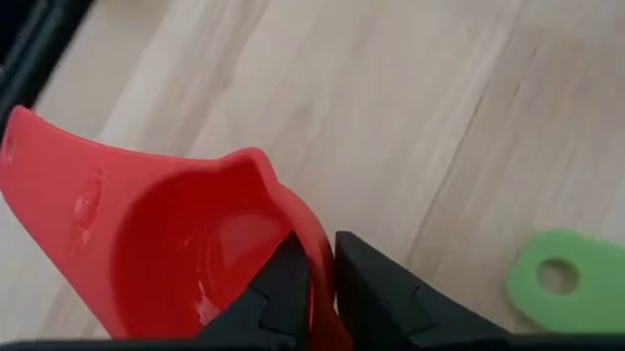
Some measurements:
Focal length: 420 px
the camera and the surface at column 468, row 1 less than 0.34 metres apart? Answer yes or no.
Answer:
yes
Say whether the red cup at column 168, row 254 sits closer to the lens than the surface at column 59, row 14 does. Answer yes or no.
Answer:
yes
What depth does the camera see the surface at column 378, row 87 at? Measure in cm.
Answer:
16.3 centimetres
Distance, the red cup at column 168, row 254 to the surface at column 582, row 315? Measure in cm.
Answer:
11.8 centimetres
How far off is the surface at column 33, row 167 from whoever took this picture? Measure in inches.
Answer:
5.1 inches
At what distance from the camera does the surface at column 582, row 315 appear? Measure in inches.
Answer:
4.8 inches
